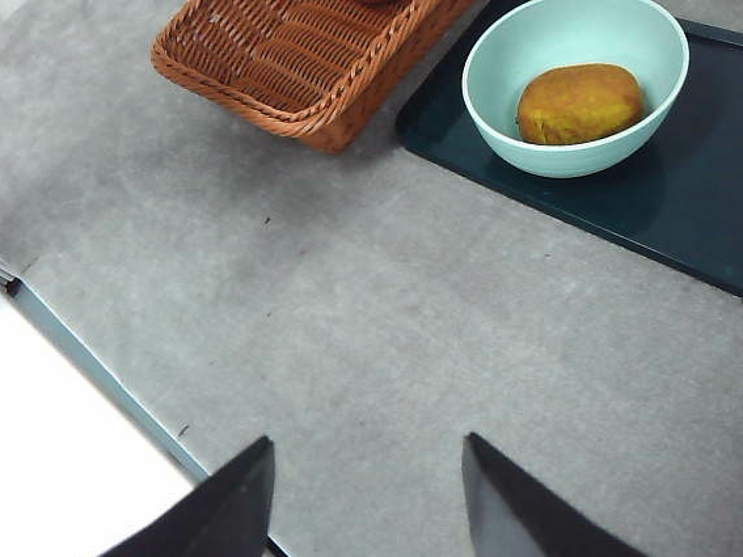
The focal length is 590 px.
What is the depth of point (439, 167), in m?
0.406
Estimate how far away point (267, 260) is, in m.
0.415
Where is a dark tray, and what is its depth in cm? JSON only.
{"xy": [688, 202], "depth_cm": 33.7}
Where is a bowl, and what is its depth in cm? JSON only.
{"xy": [543, 36], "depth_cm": 37.5}
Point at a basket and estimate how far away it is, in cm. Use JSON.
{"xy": [309, 68], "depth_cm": 47.3}
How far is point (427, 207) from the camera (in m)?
0.394
